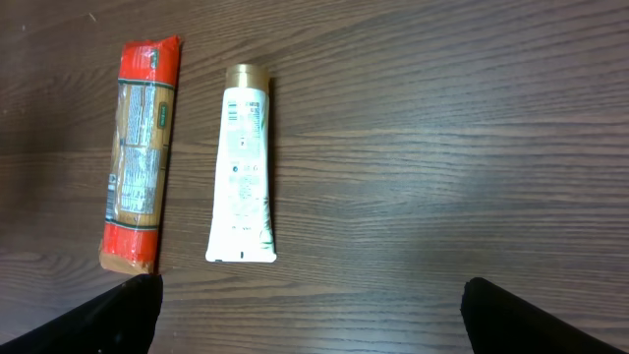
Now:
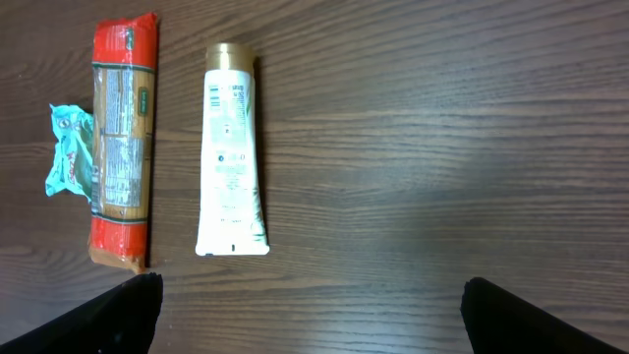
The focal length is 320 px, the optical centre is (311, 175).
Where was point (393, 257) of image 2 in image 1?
[394, 266]
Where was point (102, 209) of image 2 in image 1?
[116, 216]
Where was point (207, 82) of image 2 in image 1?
[226, 98]
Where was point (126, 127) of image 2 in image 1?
[145, 138]
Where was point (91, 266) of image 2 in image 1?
[100, 273]
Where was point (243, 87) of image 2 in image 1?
[259, 103]
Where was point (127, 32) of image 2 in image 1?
[152, 53]
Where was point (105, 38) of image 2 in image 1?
[132, 57]
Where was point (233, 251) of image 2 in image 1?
[241, 258]
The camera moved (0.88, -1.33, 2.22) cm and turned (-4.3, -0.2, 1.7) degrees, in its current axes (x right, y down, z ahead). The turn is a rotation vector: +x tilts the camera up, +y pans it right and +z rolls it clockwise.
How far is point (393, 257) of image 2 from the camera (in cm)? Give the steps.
In image 1: (394, 266)
Lens distortion: small
Without the rotation = (394, 266) rotated by (4.3, 0.2, -1.7) degrees = (396, 238)
Shift in y = 238 − 257 = -19 px
Pixels from centre = 238 − 175 = 63 px
Depth = (focal length × move down − pixels from centre × move ahead) ÷ shift = (320 × (-1.33) − 63 × 2.22) ÷ (-19) = (-425.6 − 139.86) ÷ (-19) = -565.46 ÷ (-19) = 29.8 cm
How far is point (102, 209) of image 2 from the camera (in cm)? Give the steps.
In image 1: (116, 216)
Lens distortion: small
Without the rotation = (116, 216) rotated by (4.3, 0.2, -1.7) degrees = (120, 197)
Shift in x = 120 − 102 = 18 px
Pixels from centre = 120 − 311 = -191 px
Depth = (focal length × move right − pixels from centre × move ahead) ÷ shift = (320 × 0.88 − (-191) × 2.22) ÷ 18 = (281.6 − (-424.02)) ÷ 18 = 705.62 ÷ 18 = 39.2 cm
